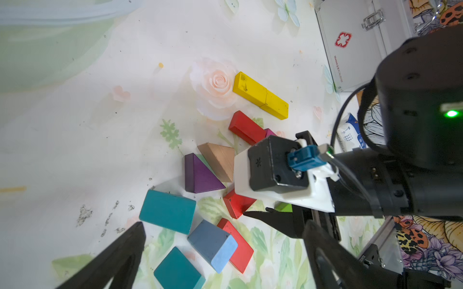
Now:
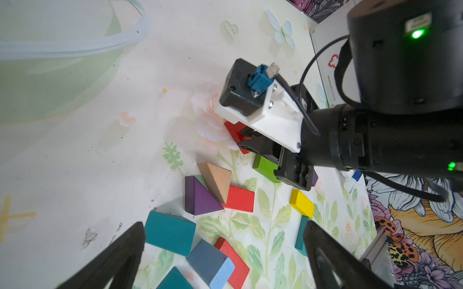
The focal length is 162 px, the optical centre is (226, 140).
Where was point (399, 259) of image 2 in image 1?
[408, 245]
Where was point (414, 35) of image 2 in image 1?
moved
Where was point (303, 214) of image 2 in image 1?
hidden
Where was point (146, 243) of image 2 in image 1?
[145, 222]
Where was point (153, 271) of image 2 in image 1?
[153, 251]
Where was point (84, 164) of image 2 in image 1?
[76, 139]
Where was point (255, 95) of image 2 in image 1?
moved
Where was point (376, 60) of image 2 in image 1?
moved
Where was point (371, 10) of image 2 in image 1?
moved
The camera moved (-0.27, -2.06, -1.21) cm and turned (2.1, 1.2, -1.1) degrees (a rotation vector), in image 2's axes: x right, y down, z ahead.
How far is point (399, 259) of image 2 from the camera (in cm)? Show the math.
Match in image 1: (408, 245)
Lens distortion: small, but non-square pixels can throw off triangulation
Depth ≈ 56.6 cm
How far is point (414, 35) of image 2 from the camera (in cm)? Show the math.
Match in image 1: it moved, so can't triangulate
Depth ≈ 8.2 cm
